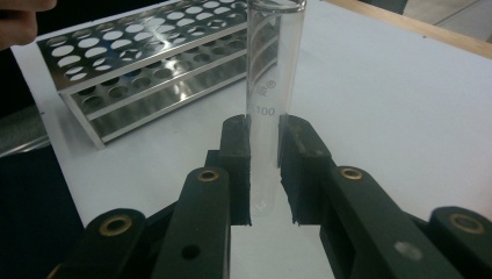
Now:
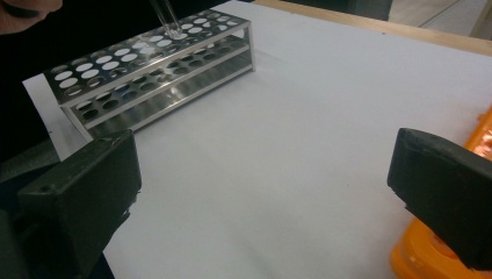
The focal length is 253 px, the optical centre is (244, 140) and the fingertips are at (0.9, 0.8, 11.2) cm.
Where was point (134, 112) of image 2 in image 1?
[144, 101]
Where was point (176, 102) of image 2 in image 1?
[192, 95]
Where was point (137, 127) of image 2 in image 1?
[147, 120]
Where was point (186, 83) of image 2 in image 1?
[206, 73]
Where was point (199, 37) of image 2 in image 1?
[227, 21]
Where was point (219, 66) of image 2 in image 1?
[248, 57]
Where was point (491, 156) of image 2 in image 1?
out of view
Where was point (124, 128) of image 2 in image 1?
[132, 119]
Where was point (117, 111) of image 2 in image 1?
[126, 101]
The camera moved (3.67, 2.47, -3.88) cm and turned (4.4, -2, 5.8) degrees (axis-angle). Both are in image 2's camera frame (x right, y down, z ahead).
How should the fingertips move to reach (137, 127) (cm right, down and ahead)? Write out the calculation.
Same point in image 1: (147, 120)
Lens distortion: small
Corrected for the turn = (147, 120) rotated by (-4.4, 2, -5.8) degrees = (157, 149)
Shift in y = 149 − 127 = 22 px
Pixels from centre = 149 − 140 = 9 px
Depth = (focal length × move down − pixels from centre × move ahead) / shift = (253 × 2.47 − 9 × (-3.88)) / 22 = (624.91 − (-34.92)) / 22 = 659.83 / 22 = 30.0 cm
Right of the camera = (x − centre x) × depth / focal length = (137 − 244) × 30.0 / 253 = -12.7 cm
Down from the camera = (y − centre y) × depth / focal length = (127 − 140) × 30.0 / 253 = -1.5 cm
Offset = (right, down, depth) − fingertips = (-12.7, -1.5, 30.0) − (0.9, 0.8, 11.2) = (-13.6, -2.3, 18.8) cm
Between the fingers? no
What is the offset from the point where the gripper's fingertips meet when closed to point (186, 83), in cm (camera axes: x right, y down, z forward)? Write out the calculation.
Same point in image 1: (206, 73)
Lens distortion: small
Corrected for the turn = (206, 73) rotated by (-4.4, 2, -5.8) degrees = (210, 97)
Shift in x = 210 − 186 = 24 px
Pixels from centre = 210 − 244 = -34 px
Depth = (focal length × move right − pixels from centre × move ahead) / shift = (253 × 3.67 − (-34) × (-3.88)) / 24 = (928.51 − 131.92) / 24 = 796.59 / 24 = 33.2 cm
Right of the camera = (x − centre x) × depth / focal length = (186 − 244) × 33.2 / 253 = -7.6 cm
Down from the camera = (y − centre y) × depth / focal length = (83 − 140) × 33.2 / 253 = -7.5 cm
Offset = (right, down, depth) − fingertips = (-7.6, -7.5, 33.2) − (0.9, 0.8, 11.2) = (-8.5, -8.3, 22.0) cm
Between the fingers? no
